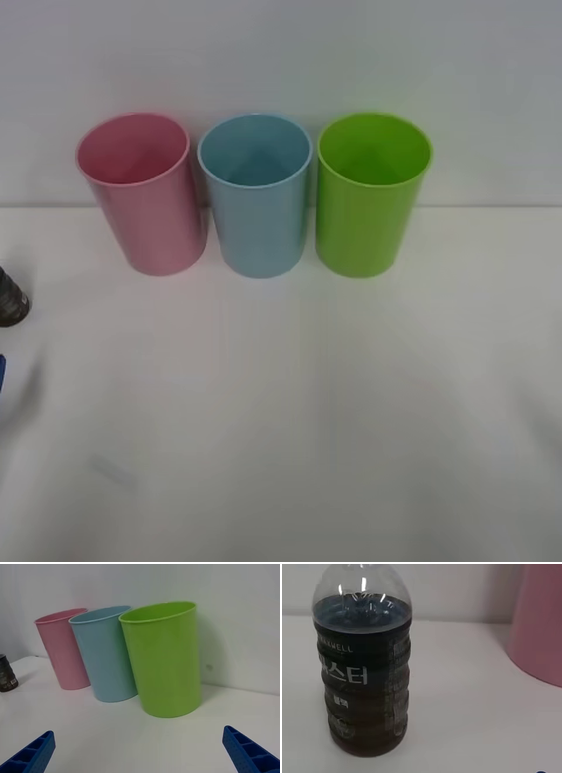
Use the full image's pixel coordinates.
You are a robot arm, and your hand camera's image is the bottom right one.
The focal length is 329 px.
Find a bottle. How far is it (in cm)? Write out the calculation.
Pixel: (363, 636)
Edges: (316, 631), (409, 631)
Size in the image = 409 - 316 = 93 px
Physical size ≈ 6.2 cm
Depth = focal length · physical size / size in the image = 329 · 6.2 / 93 = 21.9 cm
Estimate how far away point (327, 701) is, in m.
0.260
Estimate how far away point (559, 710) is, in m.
0.350
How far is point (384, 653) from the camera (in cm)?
21.6
